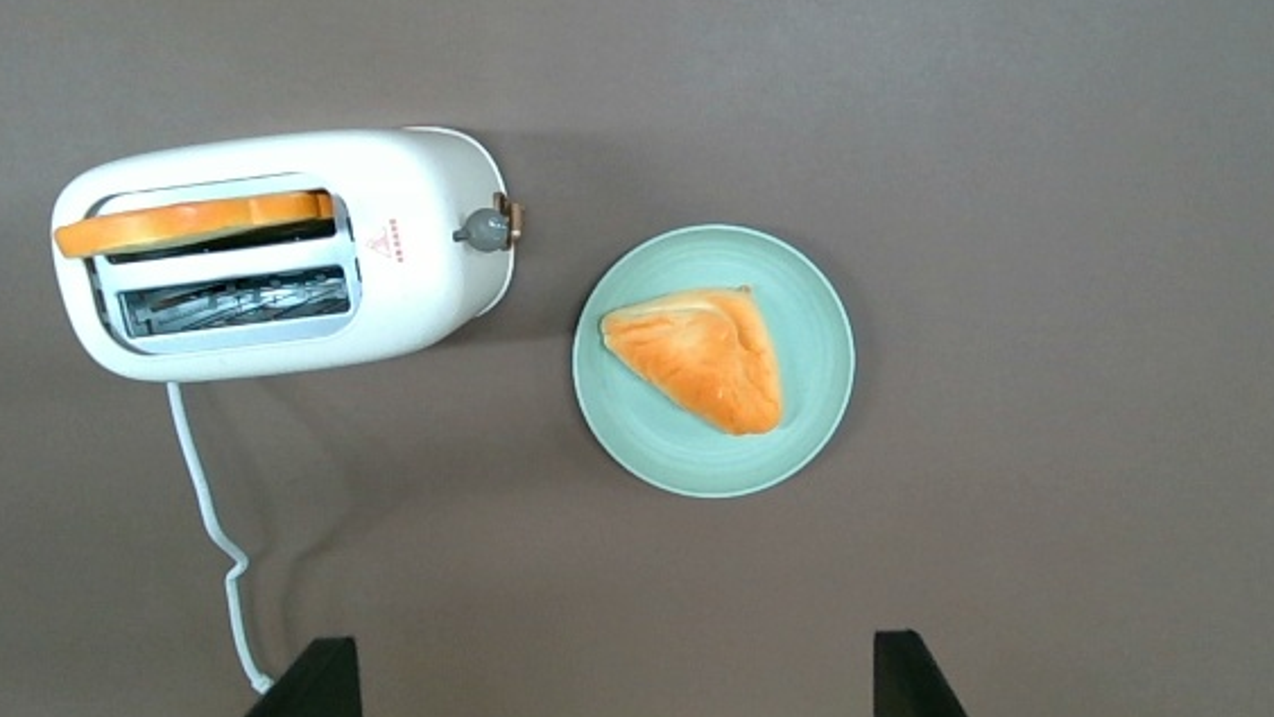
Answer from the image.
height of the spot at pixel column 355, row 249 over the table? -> 16.0 cm
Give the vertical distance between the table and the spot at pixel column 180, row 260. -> 15.7 cm
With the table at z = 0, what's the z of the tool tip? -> 48.2 cm
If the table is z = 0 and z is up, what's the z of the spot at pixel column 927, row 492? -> 0.0 cm
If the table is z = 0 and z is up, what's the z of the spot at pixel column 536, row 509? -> 0.0 cm
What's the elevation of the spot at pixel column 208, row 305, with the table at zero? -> 13.9 cm
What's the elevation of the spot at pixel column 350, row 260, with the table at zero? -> 15.8 cm
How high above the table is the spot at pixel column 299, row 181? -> 16.0 cm
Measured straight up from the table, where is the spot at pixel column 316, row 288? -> 14.9 cm
